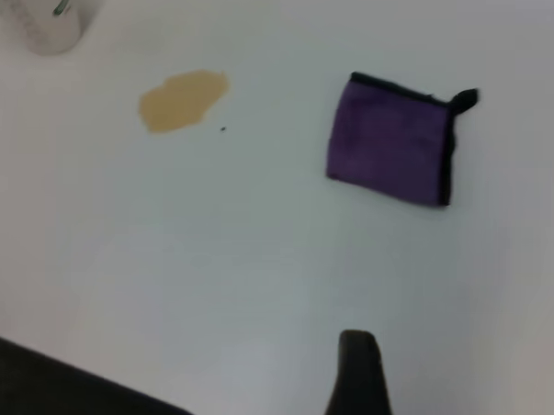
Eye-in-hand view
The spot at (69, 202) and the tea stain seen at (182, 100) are 0.140 m apart.
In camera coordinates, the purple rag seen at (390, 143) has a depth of 0.506 m.
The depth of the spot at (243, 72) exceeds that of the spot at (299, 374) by 0.117 m.
